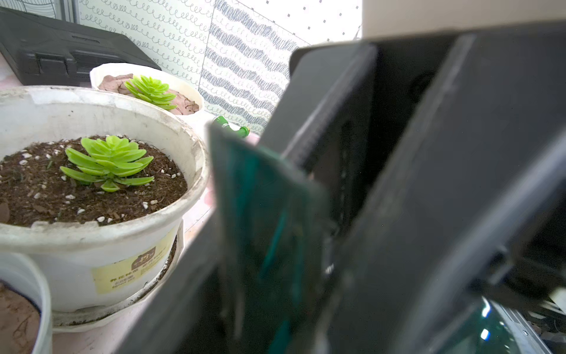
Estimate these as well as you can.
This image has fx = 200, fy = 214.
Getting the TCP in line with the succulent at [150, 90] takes 18.0 centimetres to the left and 5.9 centimetres up.
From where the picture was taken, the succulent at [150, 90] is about 27.7 centimetres away.
